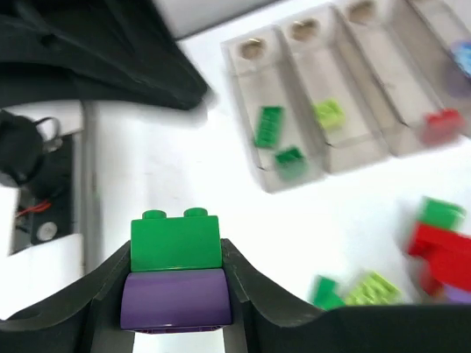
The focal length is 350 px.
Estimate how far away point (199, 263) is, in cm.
11.9
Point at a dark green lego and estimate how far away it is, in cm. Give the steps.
Pixel: (441, 215)
Opposite edges: (438, 226), (445, 202)
Span in pixels = sqrt((445 - 438)**2 + (226 - 202)**2) = 25 px
Physical span ~ 2.4 cm
Depth = focal length * physical span / span in pixels = 350 * 2.4 / 25 = 33.6 cm
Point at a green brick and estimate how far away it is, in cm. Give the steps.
Pixel: (184, 243)
Opposite edges: (130, 241), (219, 238)
Span in pixels = sqrt((219 - 130)**2 + (241 - 238)**2) = 89 px
Physical span ~ 3.1 cm
Depth = focal length * physical span / span in pixels = 350 * 3.1 / 89 = 12.2 cm
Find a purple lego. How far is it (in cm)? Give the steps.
Pixel: (180, 300)
Opposite edges: (173, 271), (176, 332)
Span in pixels = sqrt((176 - 173)**2 + (332 - 271)**2) = 61 px
Physical span ~ 1.9 cm
Depth = focal length * physical span / span in pixels = 350 * 1.9 / 61 = 10.9 cm
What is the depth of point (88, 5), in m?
0.172
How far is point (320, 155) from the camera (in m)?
0.384
